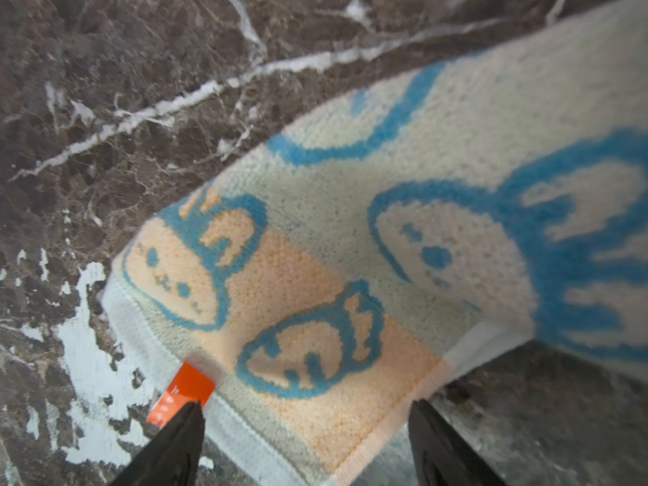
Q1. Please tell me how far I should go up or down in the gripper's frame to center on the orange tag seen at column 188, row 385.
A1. down 1.1in

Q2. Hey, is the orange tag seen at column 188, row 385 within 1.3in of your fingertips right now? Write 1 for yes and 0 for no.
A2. 0

